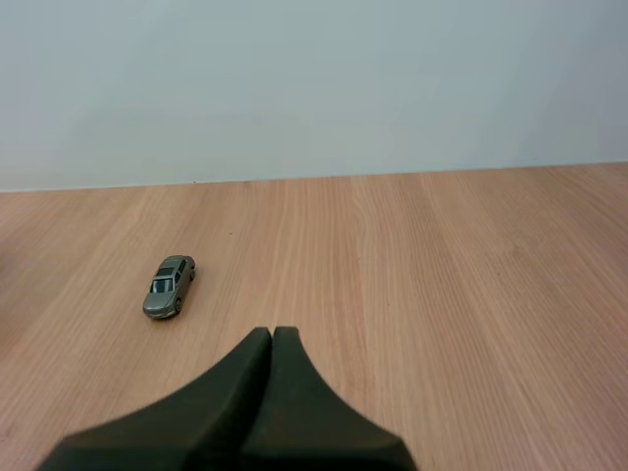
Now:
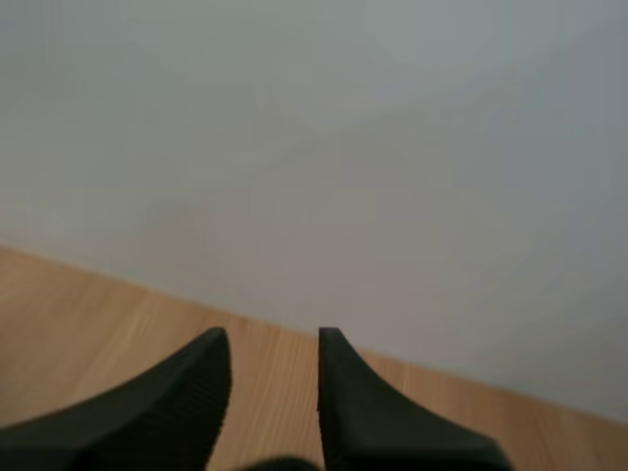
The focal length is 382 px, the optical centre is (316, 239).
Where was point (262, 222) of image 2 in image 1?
[229, 38]
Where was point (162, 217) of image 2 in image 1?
[135, 76]
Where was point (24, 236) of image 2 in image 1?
[12, 170]
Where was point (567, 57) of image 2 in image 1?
out of view
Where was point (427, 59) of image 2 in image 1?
out of view
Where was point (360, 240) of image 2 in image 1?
[327, 19]
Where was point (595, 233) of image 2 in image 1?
out of view
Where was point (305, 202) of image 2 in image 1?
out of view
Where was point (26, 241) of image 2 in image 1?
[16, 176]
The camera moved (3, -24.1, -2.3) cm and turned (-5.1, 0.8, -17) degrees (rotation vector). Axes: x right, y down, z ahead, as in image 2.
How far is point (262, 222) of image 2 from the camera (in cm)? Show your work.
In image 1: (229, 38)
Lens distortion: small
With the camera's turn undone = (229, 38) rotated by (5.1, -0.8, 17) degrees = (290, -27)
Parallax in y = -27 - 222 = -249 px
Pixels from centre = -27 - 239 = -266 px
Depth = (focal length * move down - pixels from centre * move ahead) / parallax = (382 * (-24.1) - (-266) * (-2.3)) / (-249) = (-9206.2 - 611.8) / (-249) = -9818 / (-249) = 39.4 cm
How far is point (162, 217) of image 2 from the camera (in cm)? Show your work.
In image 1: (135, 76)
Lens distortion: small
With the camera's turn undone = (135, 76) rotated by (5.1, -0.8, 17) degrees = (183, -17)
Parallax in y = -17 - 217 = -234 px
Pixels from centre = -17 - 239 = -256 px
Depth = (focal length * move down - pixels from centre * move ahead) / parallax = (382 * (-24.1) - (-256) * (-2.3)) / (-234) = (-9206.2 - 588.8) / (-234) = -9795 / (-234) = 41.9 cm
